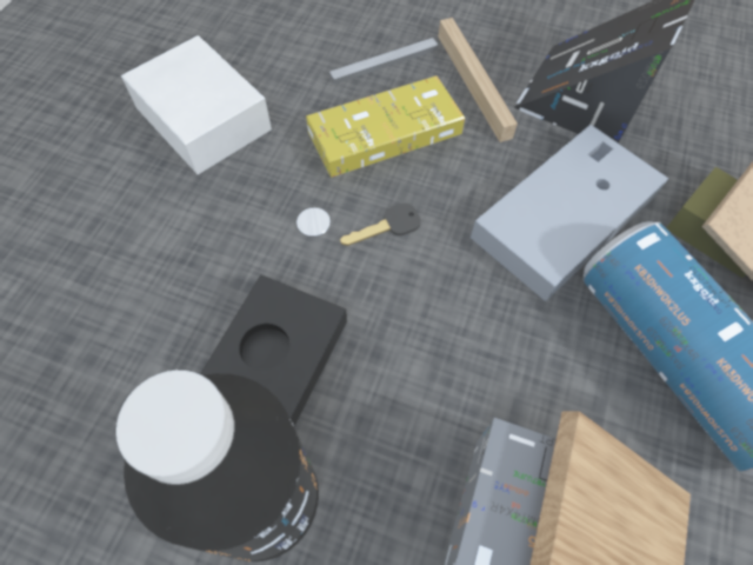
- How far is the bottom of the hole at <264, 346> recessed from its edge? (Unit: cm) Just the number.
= 0.8
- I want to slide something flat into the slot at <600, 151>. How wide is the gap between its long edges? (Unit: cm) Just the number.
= 0.9
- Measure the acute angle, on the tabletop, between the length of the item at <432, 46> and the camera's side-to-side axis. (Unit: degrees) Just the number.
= 26
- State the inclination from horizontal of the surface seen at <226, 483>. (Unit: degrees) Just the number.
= 60
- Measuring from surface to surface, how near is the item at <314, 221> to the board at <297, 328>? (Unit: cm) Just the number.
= 4.4
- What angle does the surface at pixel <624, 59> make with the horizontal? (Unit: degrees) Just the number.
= 47
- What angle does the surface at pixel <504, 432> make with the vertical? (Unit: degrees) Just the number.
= 90
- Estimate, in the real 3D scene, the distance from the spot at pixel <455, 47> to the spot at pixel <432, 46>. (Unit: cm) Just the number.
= 2.2
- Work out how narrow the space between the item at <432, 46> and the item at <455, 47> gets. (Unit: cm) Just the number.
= 0.7
